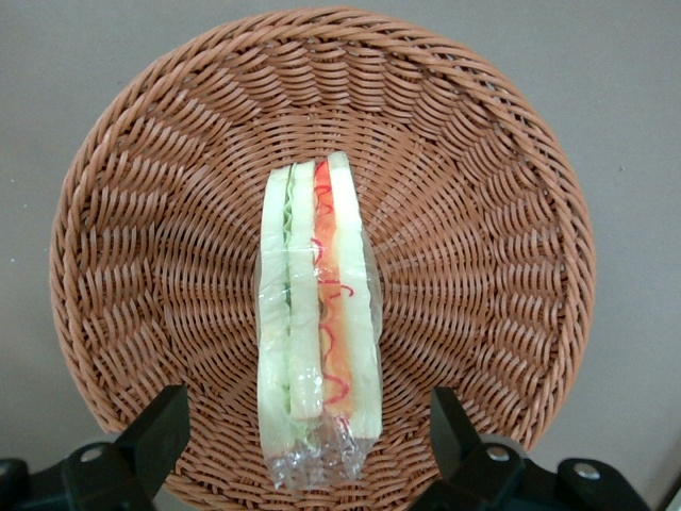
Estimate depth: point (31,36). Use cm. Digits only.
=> 25.4
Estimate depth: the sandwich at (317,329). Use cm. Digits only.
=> 16.9
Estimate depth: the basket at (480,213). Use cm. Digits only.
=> 25.6
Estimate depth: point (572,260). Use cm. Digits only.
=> 21.1
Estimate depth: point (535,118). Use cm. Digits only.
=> 20.2
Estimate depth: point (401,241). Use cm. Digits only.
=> 25.6
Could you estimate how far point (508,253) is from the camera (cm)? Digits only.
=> 24.9
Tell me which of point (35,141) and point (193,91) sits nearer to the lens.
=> point (193,91)
